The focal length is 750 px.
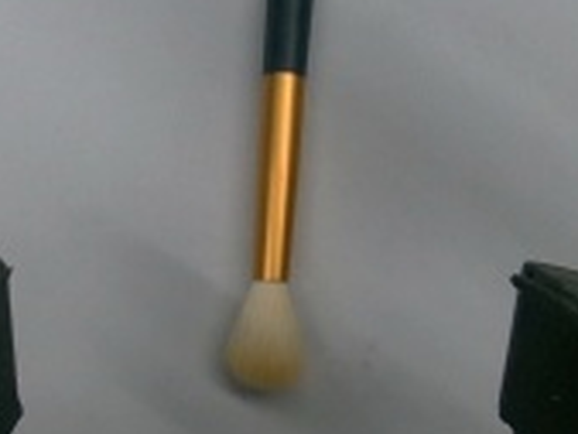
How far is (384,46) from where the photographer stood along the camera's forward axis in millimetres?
142

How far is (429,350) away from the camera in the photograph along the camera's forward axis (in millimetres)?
140

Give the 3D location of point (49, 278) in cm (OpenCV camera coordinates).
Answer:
(-4.3, 1.1, 12.9)

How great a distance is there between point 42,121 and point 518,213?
0.290 feet

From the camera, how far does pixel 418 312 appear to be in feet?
0.46

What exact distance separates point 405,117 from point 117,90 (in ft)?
0.17

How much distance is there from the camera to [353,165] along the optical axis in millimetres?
139

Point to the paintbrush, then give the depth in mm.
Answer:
(282,138), 130 mm

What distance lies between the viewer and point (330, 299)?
0.451 ft

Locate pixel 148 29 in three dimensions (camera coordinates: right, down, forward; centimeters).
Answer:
(-2.5, -3.3, 13.4)

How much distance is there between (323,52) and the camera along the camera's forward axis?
0.14 metres

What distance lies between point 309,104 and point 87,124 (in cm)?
4.0

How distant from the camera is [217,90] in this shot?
13.6 centimetres

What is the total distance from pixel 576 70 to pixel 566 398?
0.258 ft

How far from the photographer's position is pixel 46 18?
0.431 feet
